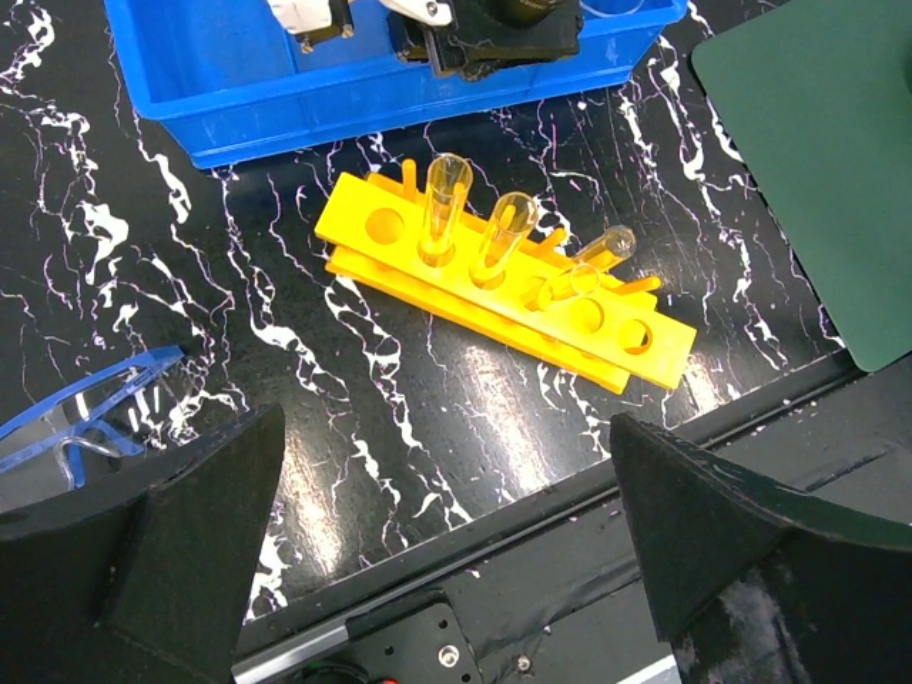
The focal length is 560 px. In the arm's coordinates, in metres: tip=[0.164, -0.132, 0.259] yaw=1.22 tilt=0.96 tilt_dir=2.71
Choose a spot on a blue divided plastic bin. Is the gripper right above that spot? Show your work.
Blue divided plastic bin: at (214, 70)
Where the gripper would land: (412, 405)
Gap right in the image ≈ -0.148 m
Gap up in the image ≈ 0.239 m
Image right, in the arm's axes = (cos(yaw), sin(yaw)) = (cos(1.22), sin(1.22)) = (0.344, 0.939)
Image up, in the arm's axes = (-sin(yaw), cos(yaw)) = (-0.939, 0.344)
Move = gap right * image right + gap up * image up = -0.148 * (0.344, 0.939) + 0.239 * (-0.939, 0.344) = (-0.275, -0.057) m
Goal = tip + move = (0.164, -0.132) + (-0.275, -0.057) = (-0.111, -0.189) m
Distance to move = sqrt((-0.275)^2 + (-0.057)^2) = 0.281 m
Lined up (within 0.02 m)? 0.281 >= 0.02, so no
